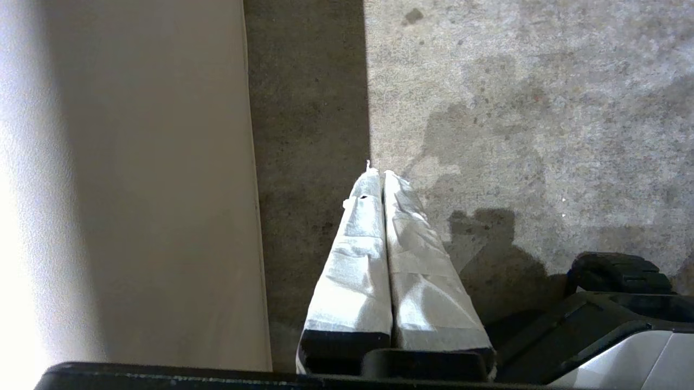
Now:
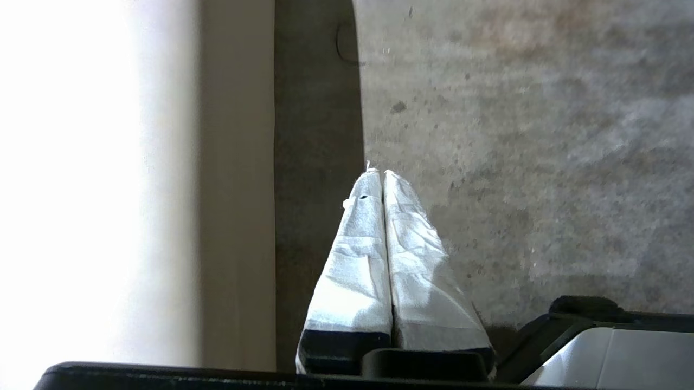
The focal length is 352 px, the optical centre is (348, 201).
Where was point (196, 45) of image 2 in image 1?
out of view
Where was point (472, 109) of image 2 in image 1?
[509, 18]
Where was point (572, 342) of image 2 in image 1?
[620, 345]
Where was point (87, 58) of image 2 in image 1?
out of view
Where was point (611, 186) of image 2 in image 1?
[675, 120]
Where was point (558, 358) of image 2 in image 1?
[600, 361]
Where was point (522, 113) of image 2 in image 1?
[575, 22]
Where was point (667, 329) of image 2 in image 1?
out of view
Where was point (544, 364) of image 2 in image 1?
[582, 366]
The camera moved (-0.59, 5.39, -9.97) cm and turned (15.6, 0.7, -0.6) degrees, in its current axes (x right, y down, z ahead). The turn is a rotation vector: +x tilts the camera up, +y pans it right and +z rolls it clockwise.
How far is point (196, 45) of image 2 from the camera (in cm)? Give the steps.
Same point in image 1: out of view, so can't triangulate
Depth: about 22.6 cm
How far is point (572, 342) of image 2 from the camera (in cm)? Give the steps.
Same point in image 1: (620, 345)
Lens distortion: small
With the camera's turn undone = (620, 345) rotated by (-15.6, -0.7, 0.6) degrees = (657, 476)
Parallax in y = 476 - 342 = 134 px
Pixels from centre = 476 - 201 = 275 px
Depth = (focal length * move down - pixels from centre * move ahead) / parallax = (352 * 5.39 - 275 * (-9.97)) / 134 = (1897.28 - (-2741.75)) / 134 = 4639.03 / 134 = 34.6 cm
